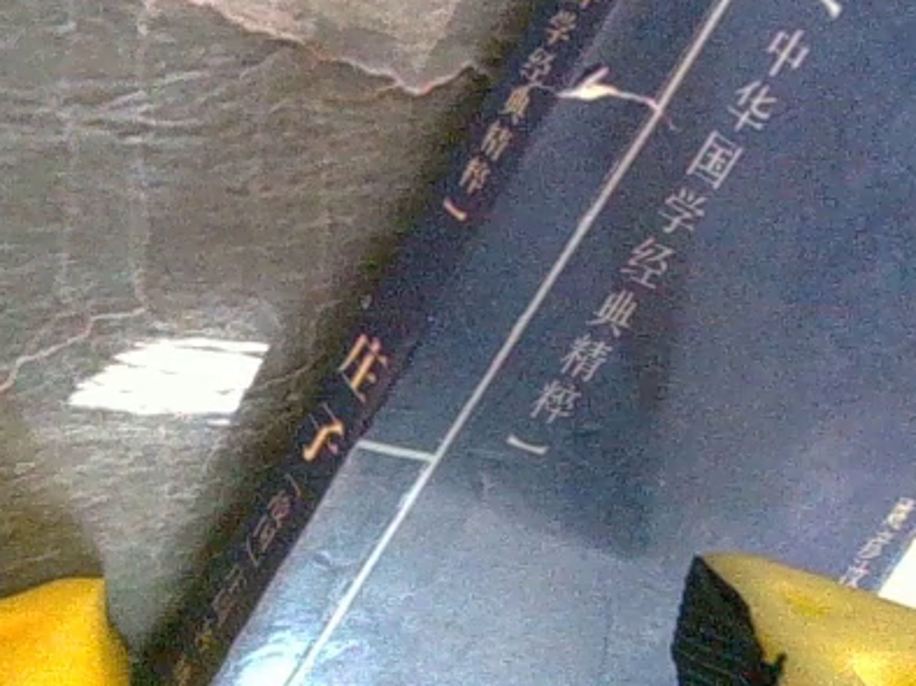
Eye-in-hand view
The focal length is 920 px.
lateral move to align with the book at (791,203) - right: 3.7 centimetres
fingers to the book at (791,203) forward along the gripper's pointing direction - 1.3 centimetres
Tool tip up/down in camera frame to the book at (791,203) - up
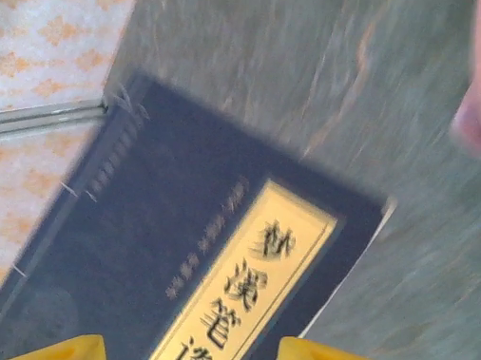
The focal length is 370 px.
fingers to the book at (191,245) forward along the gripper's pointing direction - 6.4 centimetres
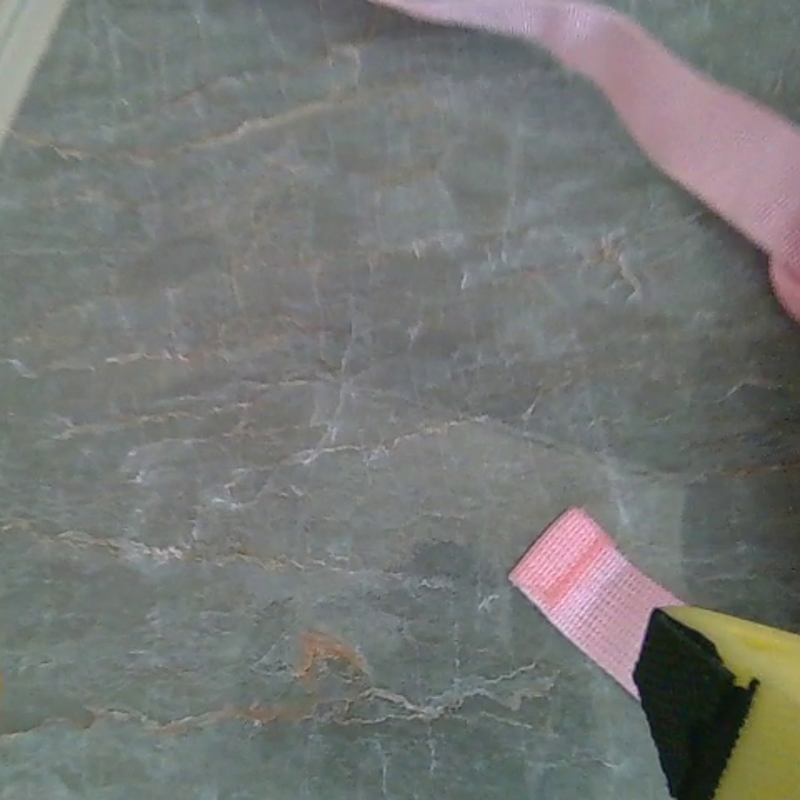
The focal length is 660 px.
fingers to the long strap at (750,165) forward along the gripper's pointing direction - 11.7 centimetres
